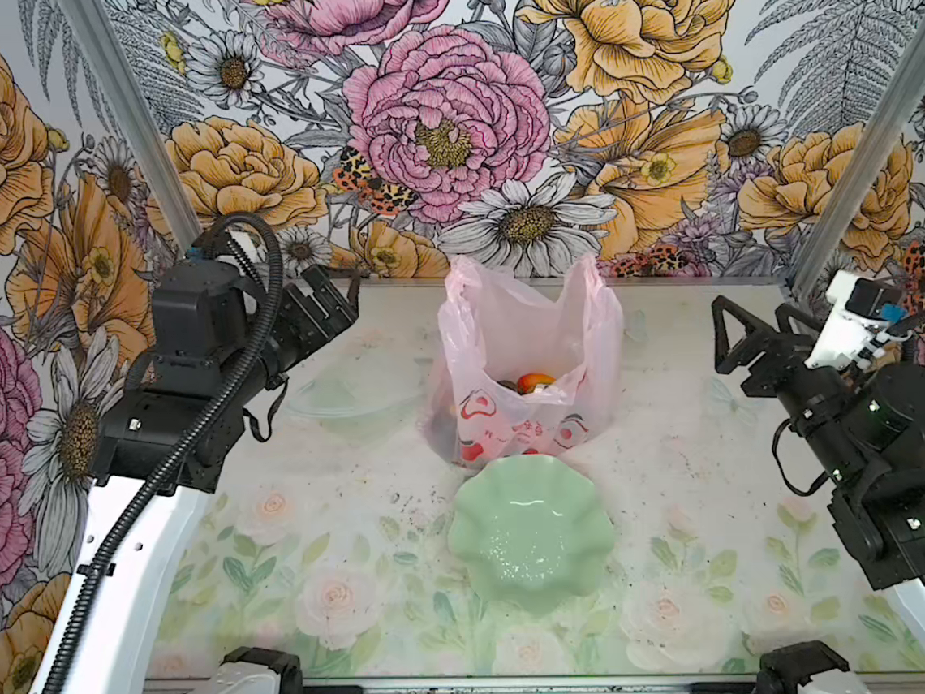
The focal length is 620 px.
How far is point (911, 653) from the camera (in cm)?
80.4
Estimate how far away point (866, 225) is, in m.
1.09
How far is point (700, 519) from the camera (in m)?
0.93
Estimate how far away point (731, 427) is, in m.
1.03
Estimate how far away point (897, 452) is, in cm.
47.7
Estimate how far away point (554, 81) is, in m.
0.97
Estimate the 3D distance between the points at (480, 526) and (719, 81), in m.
0.78
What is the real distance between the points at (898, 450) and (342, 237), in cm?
98.2
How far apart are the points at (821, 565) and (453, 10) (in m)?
0.96
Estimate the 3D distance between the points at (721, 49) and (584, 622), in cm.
85.9
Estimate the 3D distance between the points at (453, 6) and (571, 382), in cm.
56.7
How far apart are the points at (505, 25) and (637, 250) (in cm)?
51.7
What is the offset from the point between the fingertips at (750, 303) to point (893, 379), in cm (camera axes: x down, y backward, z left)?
7.0, 17.8, -3.5
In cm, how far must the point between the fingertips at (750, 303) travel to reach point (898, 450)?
22.5
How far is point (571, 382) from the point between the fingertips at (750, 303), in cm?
24.6
